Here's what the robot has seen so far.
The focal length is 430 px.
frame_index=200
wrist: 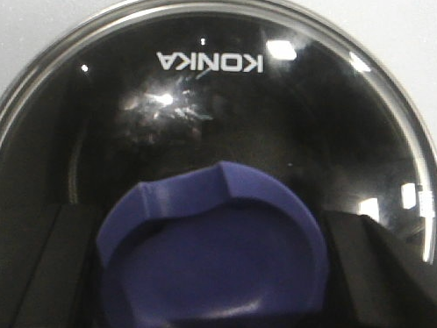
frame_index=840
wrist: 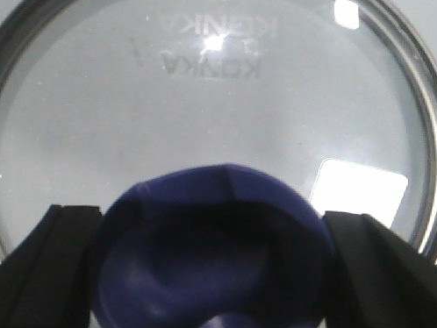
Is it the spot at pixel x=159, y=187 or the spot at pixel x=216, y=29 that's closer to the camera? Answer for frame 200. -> spot at pixel x=159, y=187
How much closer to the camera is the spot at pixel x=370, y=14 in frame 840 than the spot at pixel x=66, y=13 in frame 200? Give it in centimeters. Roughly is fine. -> 9
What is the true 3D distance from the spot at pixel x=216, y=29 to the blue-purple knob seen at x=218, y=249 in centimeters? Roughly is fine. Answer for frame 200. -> 8
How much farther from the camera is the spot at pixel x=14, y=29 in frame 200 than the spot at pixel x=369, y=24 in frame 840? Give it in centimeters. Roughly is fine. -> 9
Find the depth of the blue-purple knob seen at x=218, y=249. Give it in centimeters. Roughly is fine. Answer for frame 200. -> 11
